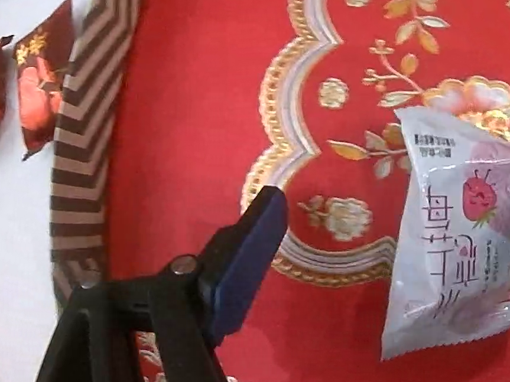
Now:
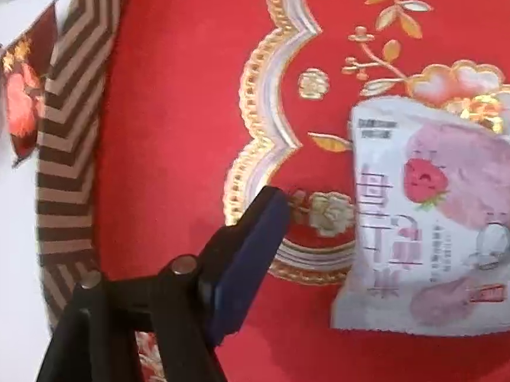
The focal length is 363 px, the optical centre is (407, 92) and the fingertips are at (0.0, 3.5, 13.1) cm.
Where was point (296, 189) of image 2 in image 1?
[314, 194]
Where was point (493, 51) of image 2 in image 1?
[505, 68]
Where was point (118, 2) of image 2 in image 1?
[137, 1]
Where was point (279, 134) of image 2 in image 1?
[298, 140]
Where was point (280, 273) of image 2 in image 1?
[294, 275]
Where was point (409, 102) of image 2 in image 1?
[426, 114]
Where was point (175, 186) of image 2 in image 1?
[192, 187]
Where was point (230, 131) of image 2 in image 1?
[249, 135]
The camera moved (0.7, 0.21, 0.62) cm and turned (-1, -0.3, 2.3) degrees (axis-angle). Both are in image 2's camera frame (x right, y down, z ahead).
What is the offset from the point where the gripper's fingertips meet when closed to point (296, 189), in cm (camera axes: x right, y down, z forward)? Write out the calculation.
Match in image 1: (314, 194)
Lens distortion: too large to triangulate
Estimated depth ≈ 12.0 cm
Right of the camera ≈ -3.9 cm
Down from the camera ≈ 3.4 cm
From the fingertips = (right, down, depth) − fingertips = (-3.9, 3.4, 12.0) − (0.0, 3.5, 13.1) = (-3.9, -0.1, -1.1) cm
Between the fingers? maybe
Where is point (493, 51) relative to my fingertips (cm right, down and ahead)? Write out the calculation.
Match in image 1: (505, 68)
Lens distortion: small
Without the rotation = (505, 68) rotated by (1, 0.3, -2.3) degrees = (506, 58)
Parallax in x = 506 − 493 = 13 px
Pixels from centre = 506 − 407 = 99 px
Depth = (focal length × move right − pixels from centre × move ahead) ÷ parallax = (363 × 0.7 − 99 × 0.62) ÷ 13 = (254.1 − 61.38) ÷ 13 = 192.72 ÷ 13 = 14.8 cm
Right of the camera = (x − centre x) × depth ÷ focal length = (493 − 407) × 14.8 ÷ 363 = 3.5 cm
Down from the camera = (y − centre y) × depth ÷ focal length = (51 − 92) × 14.8 ÷ 363 = -1.7 cm
From the fingertips = (right, down, depth) − fingertips = (3.5, -1.7, 14.8) − (0.0, 3.5, 13.1) = (3.5, -5.2, 1.7) cm
Between the fingers? no
